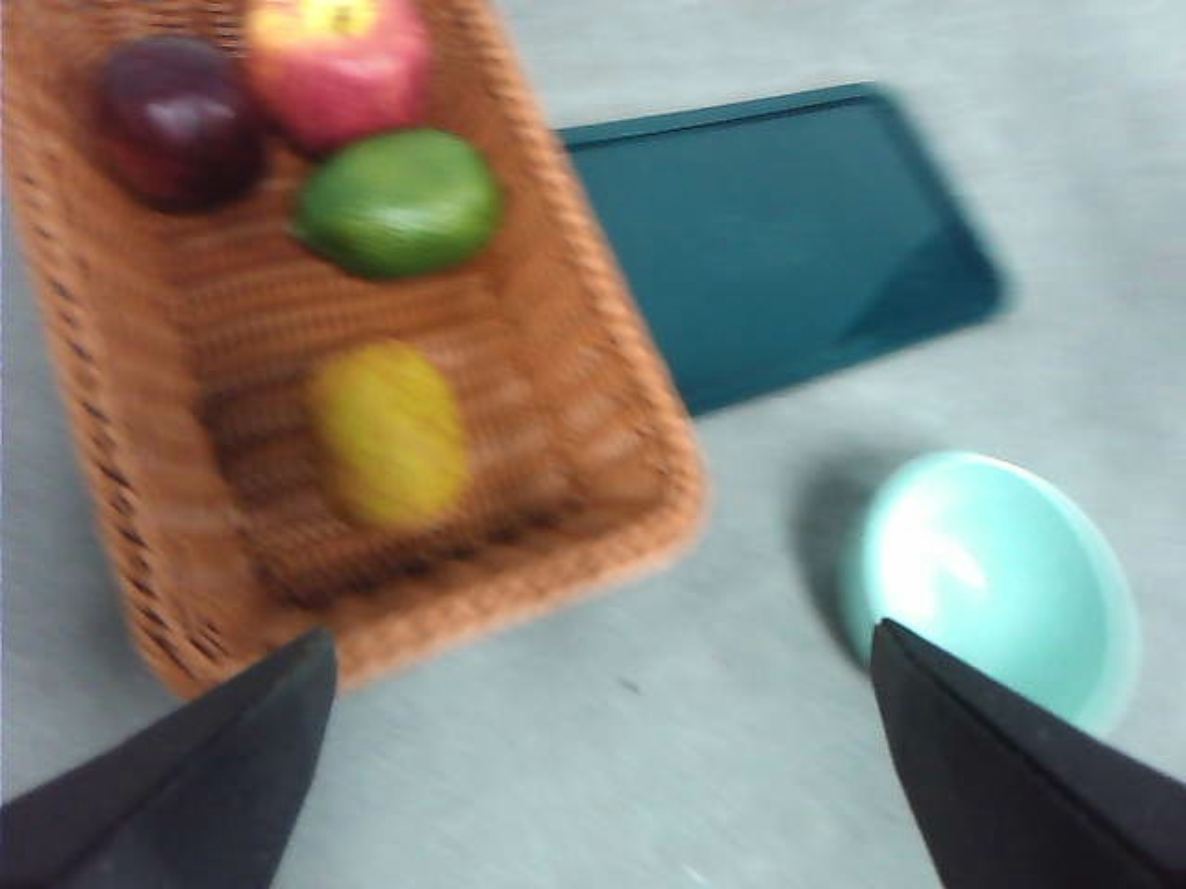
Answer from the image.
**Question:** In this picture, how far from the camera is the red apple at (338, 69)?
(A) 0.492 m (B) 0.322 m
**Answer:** B

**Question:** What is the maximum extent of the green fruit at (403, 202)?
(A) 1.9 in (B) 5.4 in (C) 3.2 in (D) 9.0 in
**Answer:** C

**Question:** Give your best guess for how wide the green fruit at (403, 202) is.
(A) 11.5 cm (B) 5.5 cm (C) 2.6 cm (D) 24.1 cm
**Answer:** B

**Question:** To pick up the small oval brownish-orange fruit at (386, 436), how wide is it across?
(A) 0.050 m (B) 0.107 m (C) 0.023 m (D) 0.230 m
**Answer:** A

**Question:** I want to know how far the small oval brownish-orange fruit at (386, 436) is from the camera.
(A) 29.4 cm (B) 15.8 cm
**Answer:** A

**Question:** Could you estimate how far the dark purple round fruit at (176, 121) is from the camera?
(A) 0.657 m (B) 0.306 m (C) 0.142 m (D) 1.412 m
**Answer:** B

